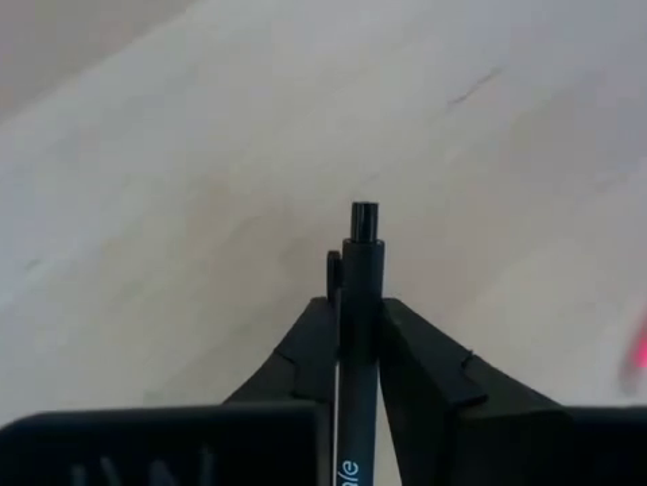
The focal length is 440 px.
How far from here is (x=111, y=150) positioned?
0.461ft

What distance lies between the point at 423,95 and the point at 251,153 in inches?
2.63

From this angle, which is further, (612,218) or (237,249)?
(612,218)

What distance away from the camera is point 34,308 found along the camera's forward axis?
14.0cm

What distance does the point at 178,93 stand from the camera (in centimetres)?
14.3

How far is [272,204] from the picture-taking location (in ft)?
0.502

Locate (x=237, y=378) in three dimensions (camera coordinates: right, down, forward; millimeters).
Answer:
(-31, 49, 156)

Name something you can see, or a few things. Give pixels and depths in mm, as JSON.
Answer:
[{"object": "black pen", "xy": [359, 311], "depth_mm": 102}]

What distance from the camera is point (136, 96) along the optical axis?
0.141 m

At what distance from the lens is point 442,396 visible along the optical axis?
0.206 ft

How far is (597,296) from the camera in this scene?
0.606 ft

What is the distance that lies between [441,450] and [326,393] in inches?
0.76

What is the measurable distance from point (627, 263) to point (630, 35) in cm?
9.3

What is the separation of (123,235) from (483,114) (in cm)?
13.7

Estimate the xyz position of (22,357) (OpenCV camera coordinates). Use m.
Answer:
(-0.099, 0.037, 0.140)

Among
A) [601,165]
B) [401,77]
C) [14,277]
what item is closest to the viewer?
[14,277]

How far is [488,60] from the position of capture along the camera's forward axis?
0.540 ft
